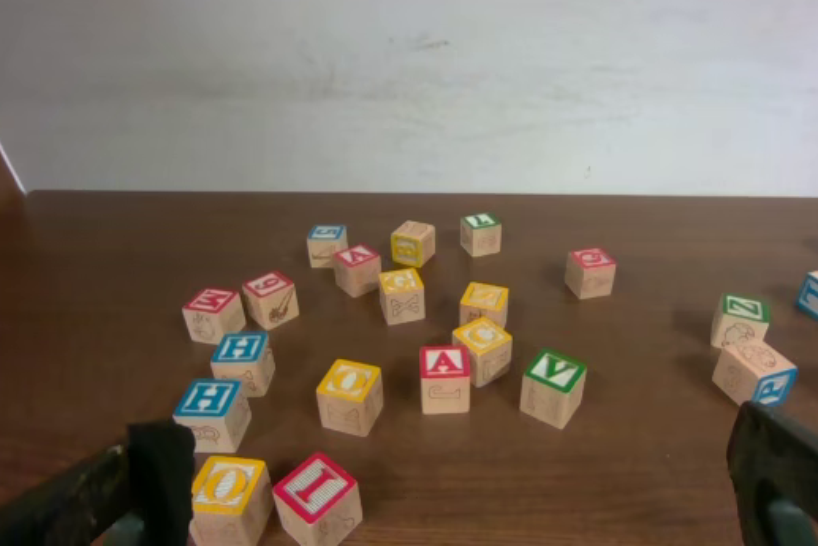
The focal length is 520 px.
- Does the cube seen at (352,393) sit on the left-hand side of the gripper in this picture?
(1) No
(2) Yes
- 2
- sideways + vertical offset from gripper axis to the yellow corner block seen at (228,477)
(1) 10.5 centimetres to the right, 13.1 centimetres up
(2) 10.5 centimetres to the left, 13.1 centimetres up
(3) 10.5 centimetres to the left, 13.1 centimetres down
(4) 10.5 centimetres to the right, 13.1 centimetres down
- 3
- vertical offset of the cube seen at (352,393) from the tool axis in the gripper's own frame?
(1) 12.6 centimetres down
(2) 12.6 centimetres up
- 1
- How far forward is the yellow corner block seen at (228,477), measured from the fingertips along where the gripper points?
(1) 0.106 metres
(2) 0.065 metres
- 1
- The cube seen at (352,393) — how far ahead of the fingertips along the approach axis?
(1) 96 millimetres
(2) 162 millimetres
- 2
